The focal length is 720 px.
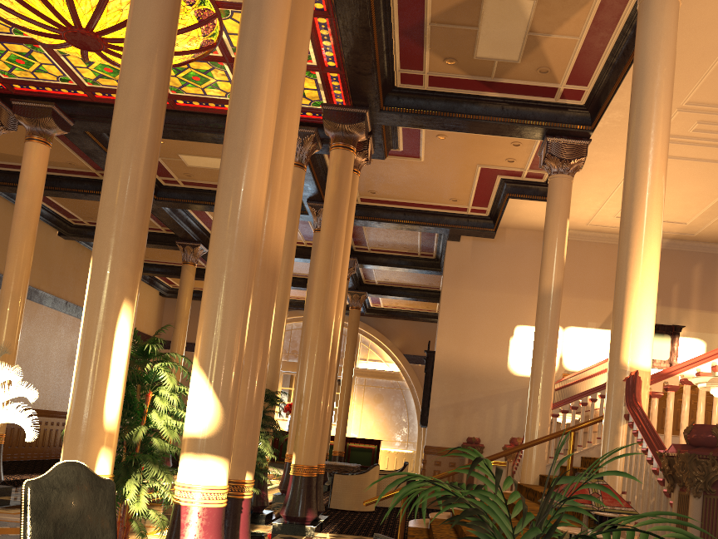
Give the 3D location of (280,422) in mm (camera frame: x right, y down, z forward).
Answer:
(-2832, 5683, 26660)

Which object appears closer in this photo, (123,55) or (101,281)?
(101,281)

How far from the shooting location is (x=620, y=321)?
229 inches

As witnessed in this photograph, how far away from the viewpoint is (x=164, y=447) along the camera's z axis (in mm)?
5751

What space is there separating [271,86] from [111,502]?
3.19m

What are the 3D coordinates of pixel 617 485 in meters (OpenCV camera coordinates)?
(2.08, 1.71, 5.44)

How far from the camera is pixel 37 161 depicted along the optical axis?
1179 cm

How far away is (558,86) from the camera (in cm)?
979

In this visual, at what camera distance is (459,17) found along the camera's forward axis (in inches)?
343

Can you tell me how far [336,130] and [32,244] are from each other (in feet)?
16.3

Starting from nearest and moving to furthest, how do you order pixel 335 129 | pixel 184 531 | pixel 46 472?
pixel 46 472 → pixel 184 531 → pixel 335 129

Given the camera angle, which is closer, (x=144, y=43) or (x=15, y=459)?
(x=144, y=43)

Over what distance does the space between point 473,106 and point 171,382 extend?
21.0ft

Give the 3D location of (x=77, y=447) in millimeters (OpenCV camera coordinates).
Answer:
(-1904, 1226, 5012)

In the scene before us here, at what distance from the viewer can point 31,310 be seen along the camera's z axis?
19016 millimetres

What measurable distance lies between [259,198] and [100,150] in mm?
9025

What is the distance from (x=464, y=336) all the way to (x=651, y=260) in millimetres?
9994

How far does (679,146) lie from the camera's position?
444 inches

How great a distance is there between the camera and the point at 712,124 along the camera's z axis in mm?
10427

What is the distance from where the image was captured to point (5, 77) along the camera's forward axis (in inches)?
467

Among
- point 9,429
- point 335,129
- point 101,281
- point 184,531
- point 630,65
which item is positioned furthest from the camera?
point 9,429

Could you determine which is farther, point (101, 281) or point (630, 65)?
point (630, 65)

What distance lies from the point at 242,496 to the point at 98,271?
6.66 feet
